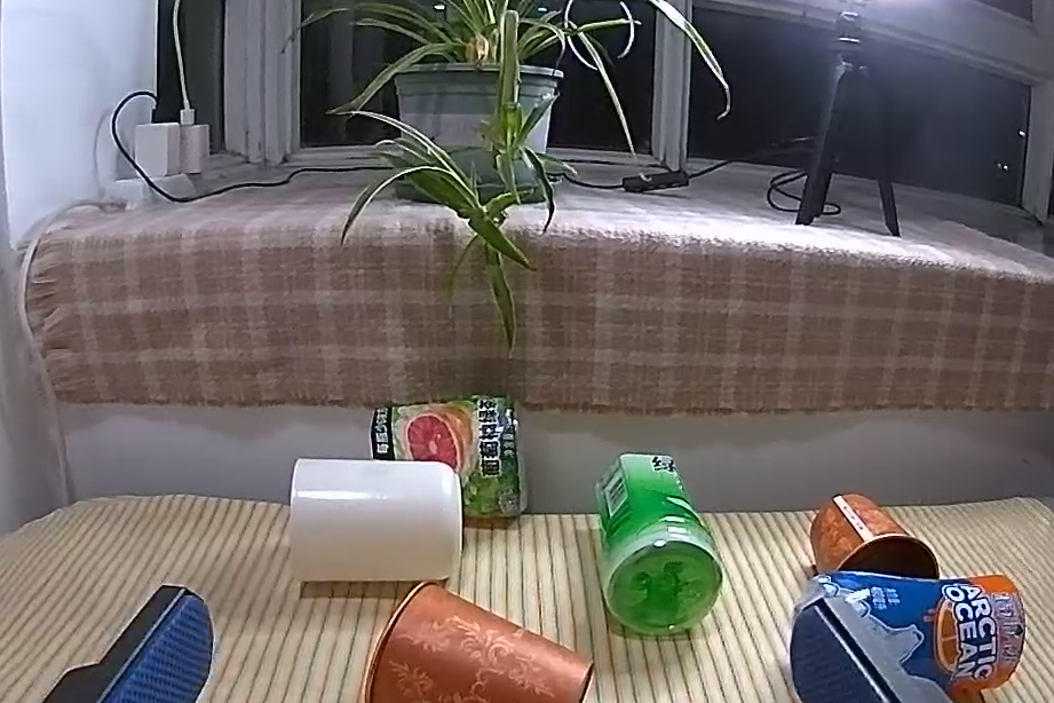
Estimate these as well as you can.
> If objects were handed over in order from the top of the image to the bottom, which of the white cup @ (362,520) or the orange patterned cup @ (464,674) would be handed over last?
The orange patterned cup
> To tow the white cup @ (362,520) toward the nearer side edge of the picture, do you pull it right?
No
